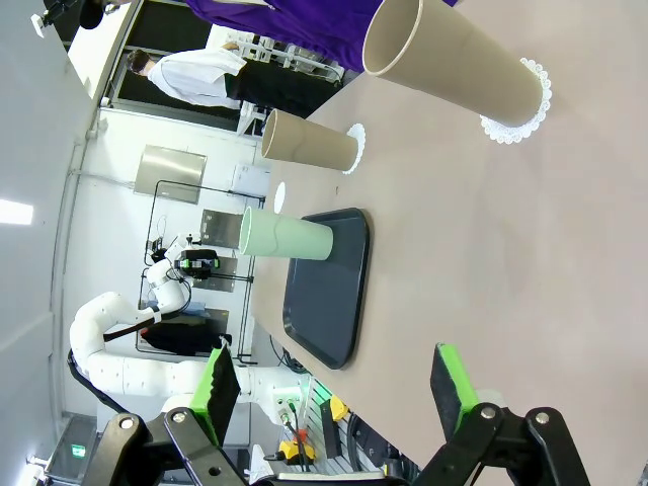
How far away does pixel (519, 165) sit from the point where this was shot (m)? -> That's 0.309 m.
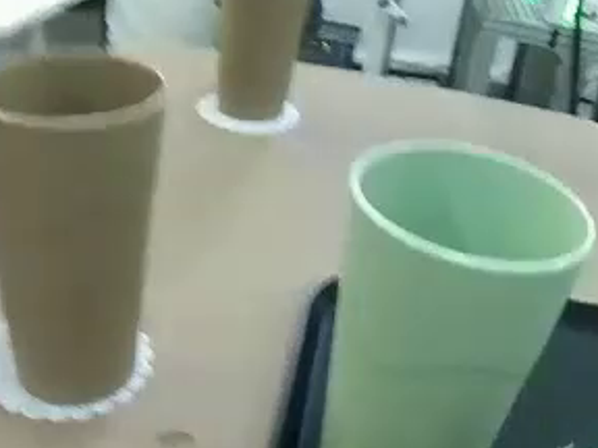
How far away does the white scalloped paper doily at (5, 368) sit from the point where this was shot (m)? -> That's 0.371 m.
